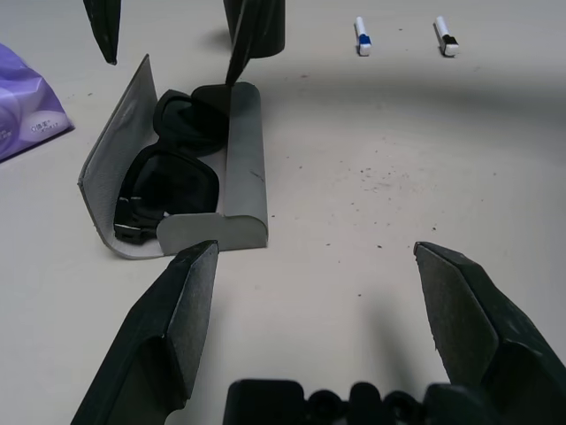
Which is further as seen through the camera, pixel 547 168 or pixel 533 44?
pixel 533 44

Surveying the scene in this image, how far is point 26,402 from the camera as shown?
0.138 m

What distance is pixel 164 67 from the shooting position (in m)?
0.368

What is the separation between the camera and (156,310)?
0.082 metres

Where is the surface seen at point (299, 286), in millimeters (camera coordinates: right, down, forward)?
(8, 35, 169)

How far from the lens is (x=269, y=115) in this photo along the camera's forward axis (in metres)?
0.285

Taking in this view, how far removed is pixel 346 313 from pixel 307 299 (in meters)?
0.019

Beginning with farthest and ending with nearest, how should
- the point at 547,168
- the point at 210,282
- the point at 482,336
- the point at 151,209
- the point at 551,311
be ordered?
1. the point at 547,168
2. the point at 151,209
3. the point at 551,311
4. the point at 210,282
5. the point at 482,336

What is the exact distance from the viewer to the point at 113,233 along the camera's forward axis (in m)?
0.183

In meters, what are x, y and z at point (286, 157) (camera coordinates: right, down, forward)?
(0.003, -0.039, 0.243)

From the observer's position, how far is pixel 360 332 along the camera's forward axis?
5.93 inches

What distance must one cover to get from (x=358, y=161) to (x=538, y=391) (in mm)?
184

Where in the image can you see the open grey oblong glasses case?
(242, 168)

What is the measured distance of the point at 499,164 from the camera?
22.4cm

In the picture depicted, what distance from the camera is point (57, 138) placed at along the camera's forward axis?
279 mm

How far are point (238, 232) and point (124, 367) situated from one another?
0.369 feet

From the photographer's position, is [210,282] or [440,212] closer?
[210,282]

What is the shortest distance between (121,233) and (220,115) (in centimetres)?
12.2
